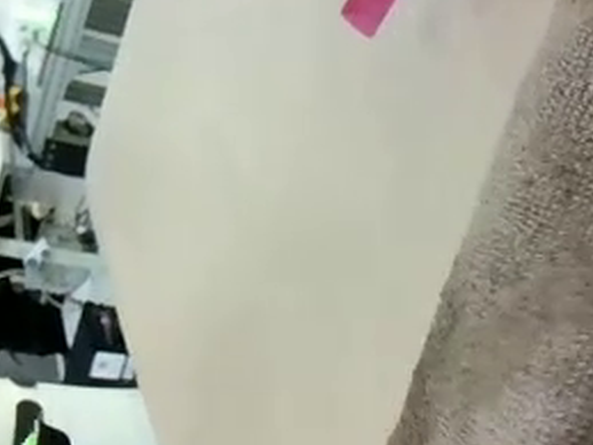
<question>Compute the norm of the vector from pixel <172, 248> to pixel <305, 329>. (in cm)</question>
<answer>About 20.0 cm.</answer>
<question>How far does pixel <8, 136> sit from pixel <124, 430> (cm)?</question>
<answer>About 159.5 cm.</answer>
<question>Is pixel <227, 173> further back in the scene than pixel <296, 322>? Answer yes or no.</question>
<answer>Yes.</answer>
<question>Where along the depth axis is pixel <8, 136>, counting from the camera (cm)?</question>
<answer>About 213.3 cm.</answer>
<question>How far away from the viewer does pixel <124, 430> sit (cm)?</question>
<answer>About 71.9 cm.</answer>
